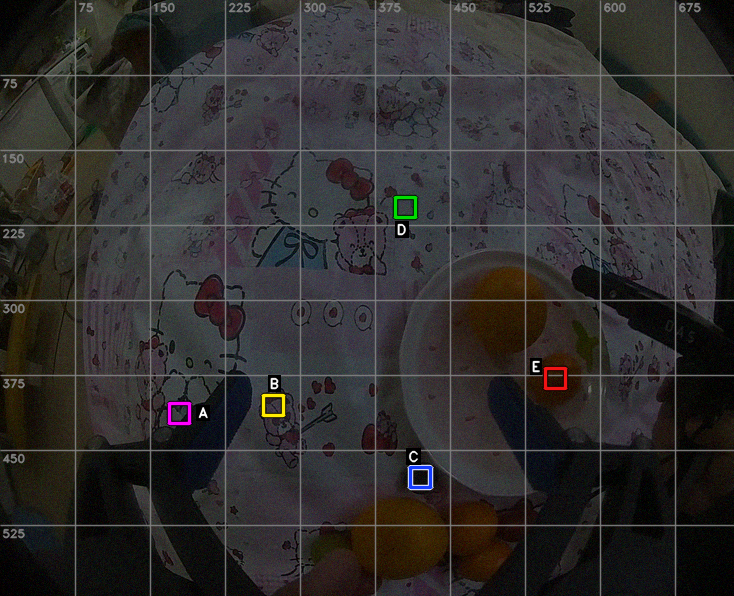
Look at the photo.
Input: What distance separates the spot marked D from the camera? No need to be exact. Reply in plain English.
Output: The spot marked D sits 9 inches from the camera.
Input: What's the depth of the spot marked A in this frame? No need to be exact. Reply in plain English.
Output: The distance between the lens and the spot marked A is 6 inches.
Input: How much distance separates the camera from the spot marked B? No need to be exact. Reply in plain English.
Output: In this image, the depth of the spot marked B is roughly 7 inches.
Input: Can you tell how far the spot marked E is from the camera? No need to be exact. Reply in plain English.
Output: The distance from the camera to the spot marked E is 7 inches.
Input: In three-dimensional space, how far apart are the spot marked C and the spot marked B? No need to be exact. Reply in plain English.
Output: Between the spot marked C and the spot marked B, the distance is 4 inches.
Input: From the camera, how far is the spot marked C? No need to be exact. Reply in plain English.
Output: From the lens, the spot marked C is about 6 inches away.
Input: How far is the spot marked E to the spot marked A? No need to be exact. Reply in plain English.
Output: The segment joining the spot marked E and the spot marked A has a length of 11 inches.
